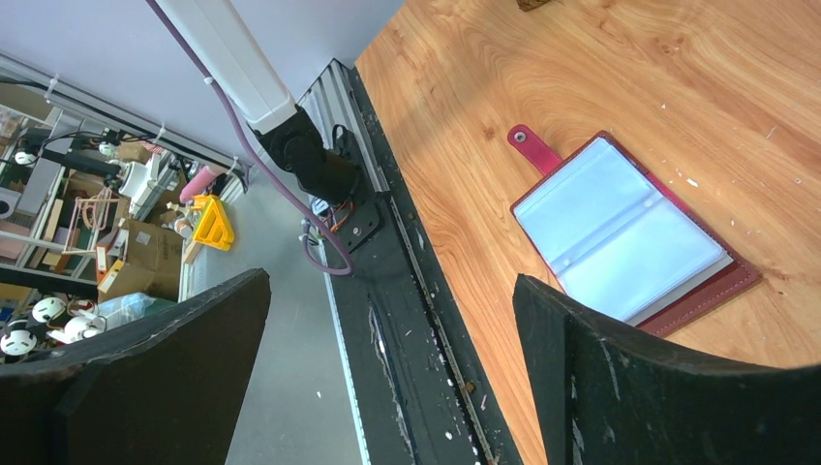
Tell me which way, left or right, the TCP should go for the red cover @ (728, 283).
right

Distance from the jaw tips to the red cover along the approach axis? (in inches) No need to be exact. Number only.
2

